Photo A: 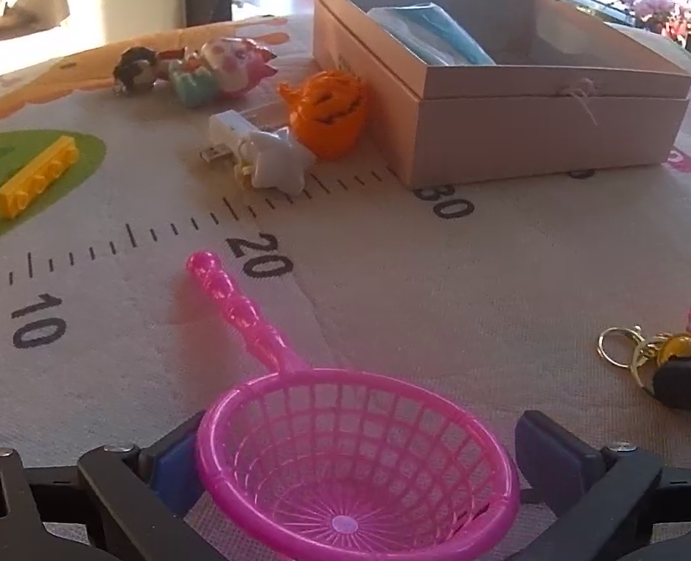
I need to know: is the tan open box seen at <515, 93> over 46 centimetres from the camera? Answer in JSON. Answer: {"estimate": false}
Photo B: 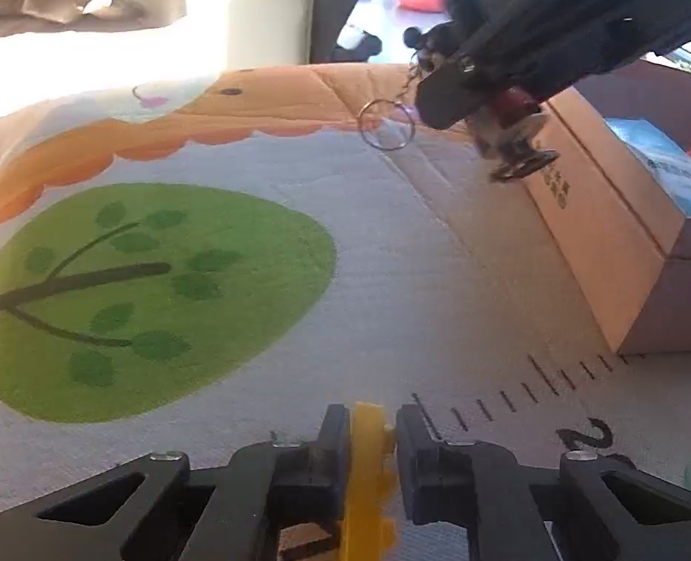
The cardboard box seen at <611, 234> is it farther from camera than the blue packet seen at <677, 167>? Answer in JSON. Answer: {"estimate": false}
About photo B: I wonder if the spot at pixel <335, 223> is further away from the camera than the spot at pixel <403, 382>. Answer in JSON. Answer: {"estimate": true}
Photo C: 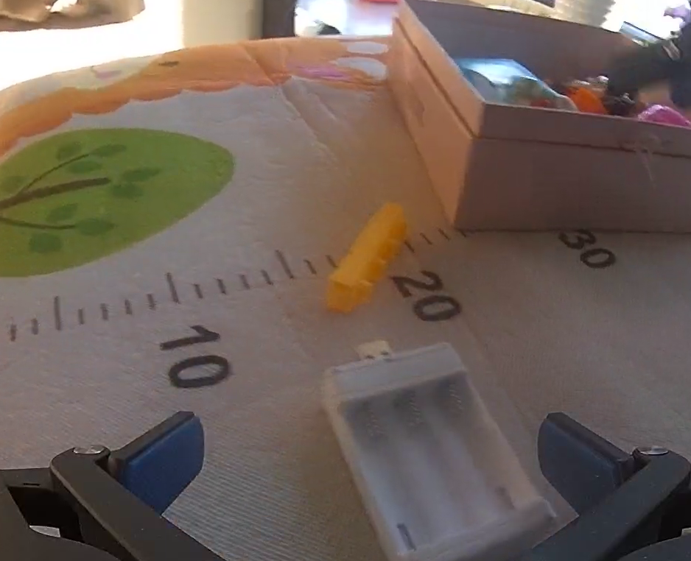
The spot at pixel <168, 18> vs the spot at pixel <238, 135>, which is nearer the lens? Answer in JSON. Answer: {"estimate": "spot at pixel <238, 135>"}
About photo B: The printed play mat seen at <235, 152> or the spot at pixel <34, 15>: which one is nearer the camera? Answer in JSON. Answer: {"estimate": "printed play mat seen at <235, 152>"}
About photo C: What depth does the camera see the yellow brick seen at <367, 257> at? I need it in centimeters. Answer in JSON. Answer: {"estimate_cm": 22.8}
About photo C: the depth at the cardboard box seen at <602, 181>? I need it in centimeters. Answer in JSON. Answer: {"estimate_cm": 25.6}
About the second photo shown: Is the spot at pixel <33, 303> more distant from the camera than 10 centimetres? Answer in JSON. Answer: {"estimate": true}
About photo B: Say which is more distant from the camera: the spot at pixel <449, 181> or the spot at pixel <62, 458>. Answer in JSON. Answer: {"estimate": "spot at pixel <449, 181>"}
